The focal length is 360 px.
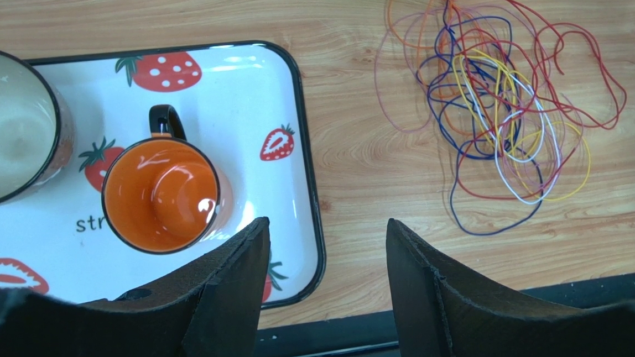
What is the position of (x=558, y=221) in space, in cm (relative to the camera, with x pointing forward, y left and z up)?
(39.3, -27.3, -4.9)

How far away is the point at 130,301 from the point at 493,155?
40.5 cm

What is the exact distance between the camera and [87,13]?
37.3cm

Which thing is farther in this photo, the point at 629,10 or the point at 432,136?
the point at 629,10

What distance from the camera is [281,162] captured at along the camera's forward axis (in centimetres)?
37.0

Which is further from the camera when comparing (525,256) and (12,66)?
(525,256)

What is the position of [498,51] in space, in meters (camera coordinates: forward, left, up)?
(0.409, -0.210, 0.148)

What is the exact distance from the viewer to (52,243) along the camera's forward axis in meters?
0.34

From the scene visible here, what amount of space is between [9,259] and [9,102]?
0.476 ft

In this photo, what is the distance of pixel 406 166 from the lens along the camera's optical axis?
385 millimetres

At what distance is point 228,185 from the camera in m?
0.35

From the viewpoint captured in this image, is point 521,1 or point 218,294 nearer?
point 218,294

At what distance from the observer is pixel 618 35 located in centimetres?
42.5

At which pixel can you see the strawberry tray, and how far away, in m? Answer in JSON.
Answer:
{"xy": [295, 104], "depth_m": 0.371}

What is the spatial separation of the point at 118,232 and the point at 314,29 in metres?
0.28

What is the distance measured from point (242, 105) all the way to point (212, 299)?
12.48 inches

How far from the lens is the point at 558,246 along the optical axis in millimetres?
390

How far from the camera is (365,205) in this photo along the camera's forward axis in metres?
0.38

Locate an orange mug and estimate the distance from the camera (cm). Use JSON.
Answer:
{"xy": [162, 194], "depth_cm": 35.0}

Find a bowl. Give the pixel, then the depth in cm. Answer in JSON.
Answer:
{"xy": [4, 129], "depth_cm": 34.1}
